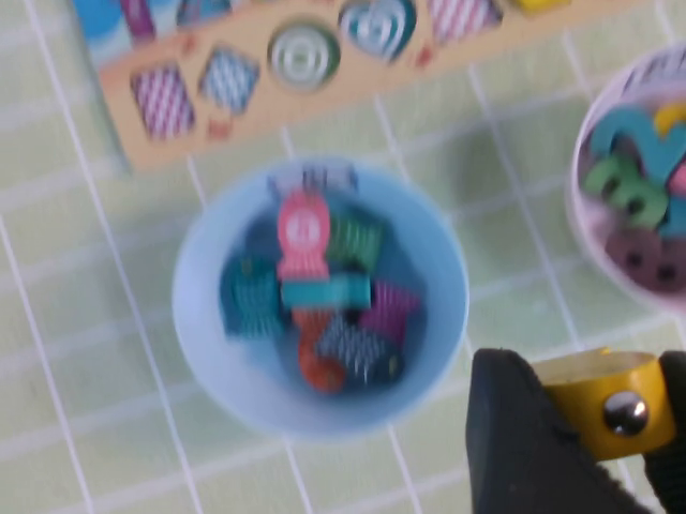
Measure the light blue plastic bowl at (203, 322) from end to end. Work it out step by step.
Physical size ~ 11.8 cm
Opposite edges: (173, 297), (467, 297)
Apparent size = 467 - 173 = 294 px
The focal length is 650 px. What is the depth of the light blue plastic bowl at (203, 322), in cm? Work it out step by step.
Depth = focal length * physical size / apparent size = 650 * 11.8 / 294 = 26.1 cm
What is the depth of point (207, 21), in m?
0.316
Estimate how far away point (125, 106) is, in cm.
31.4
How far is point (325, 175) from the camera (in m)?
0.276
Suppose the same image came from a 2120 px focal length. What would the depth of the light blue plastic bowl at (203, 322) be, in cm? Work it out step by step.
Depth = focal length * physical size / apparent size = 2120 * 11.8 / 294 = 85.1 cm
